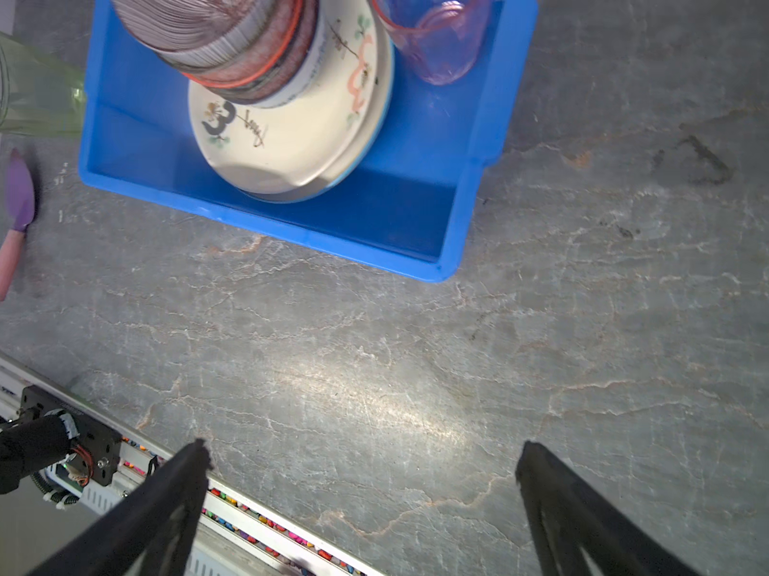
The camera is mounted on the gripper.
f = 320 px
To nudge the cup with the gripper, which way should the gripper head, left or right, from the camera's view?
Left
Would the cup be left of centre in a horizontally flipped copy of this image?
No
